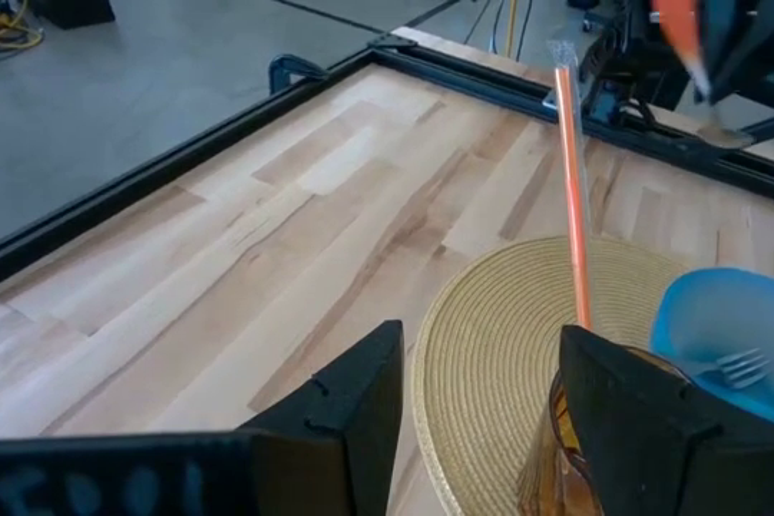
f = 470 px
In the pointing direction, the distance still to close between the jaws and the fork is 24.2 cm.
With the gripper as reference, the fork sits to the right.
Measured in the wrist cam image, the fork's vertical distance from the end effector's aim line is 16.2 cm down.
